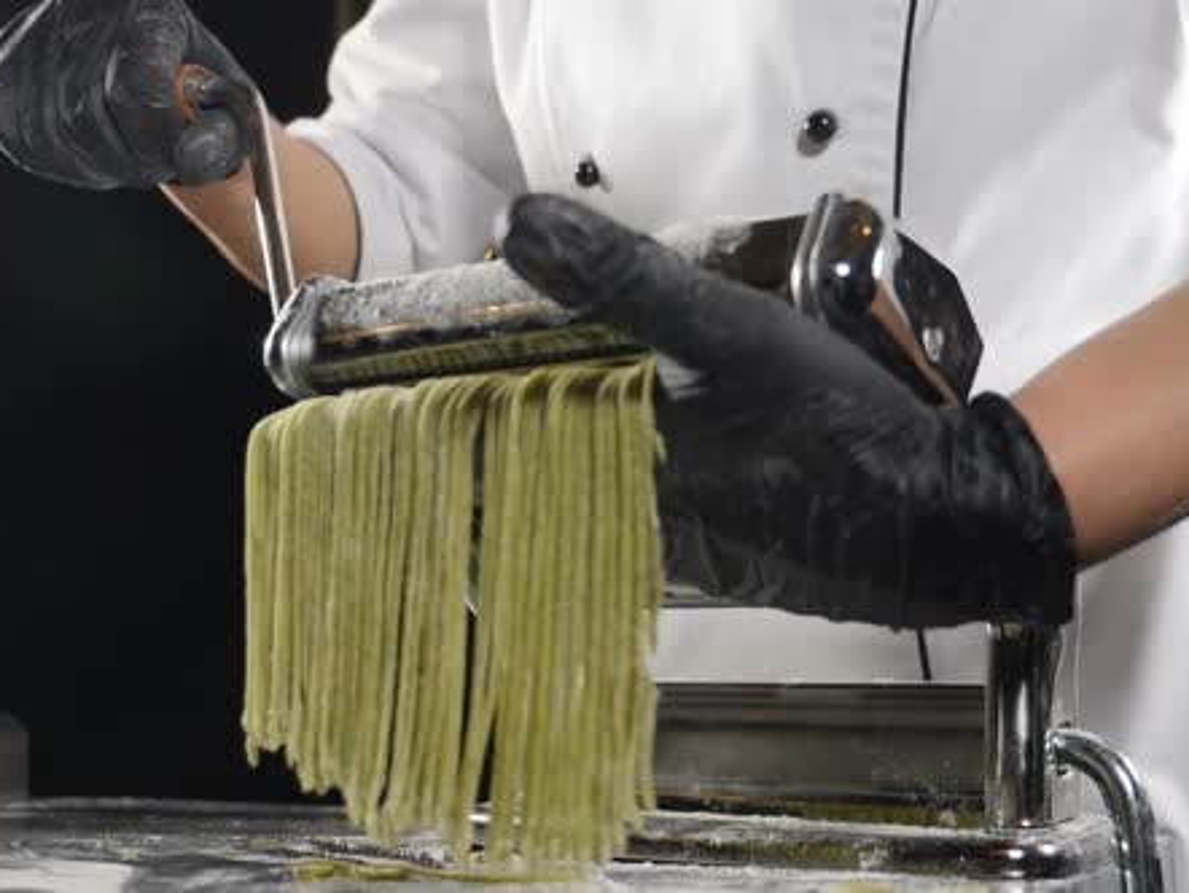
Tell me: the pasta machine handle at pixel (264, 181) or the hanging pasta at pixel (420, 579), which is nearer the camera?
the hanging pasta

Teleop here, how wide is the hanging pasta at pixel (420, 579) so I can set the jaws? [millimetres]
137 mm

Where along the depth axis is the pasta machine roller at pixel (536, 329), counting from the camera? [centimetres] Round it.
72 cm

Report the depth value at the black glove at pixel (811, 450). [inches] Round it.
27 in

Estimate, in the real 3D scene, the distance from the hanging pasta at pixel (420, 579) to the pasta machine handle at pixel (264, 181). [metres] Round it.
0.22 m

